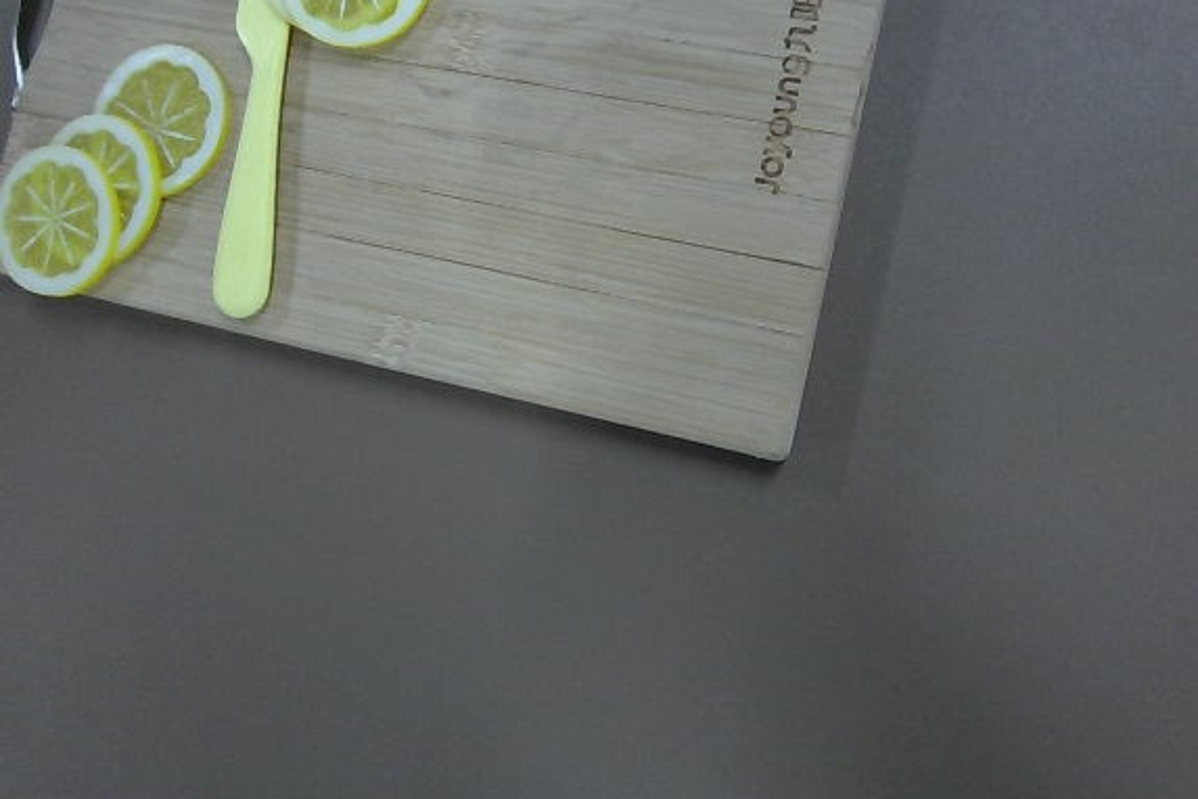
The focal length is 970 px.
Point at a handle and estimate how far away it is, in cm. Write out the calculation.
Position in the image: (243, 260)
Edge pixels: (238, 316), (266, 63)
Size in pixels = √((266 − 238)² + (316 − 63)²) = 255 px
Actual size ≈ 9.4 cm
Distance from the camera = focal length × actual size ÷ size in pixels = 970 × 9.4 ÷ 255 = 35.8 cm
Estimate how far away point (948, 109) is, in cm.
32.5
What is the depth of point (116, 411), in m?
0.380
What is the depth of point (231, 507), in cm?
36.5
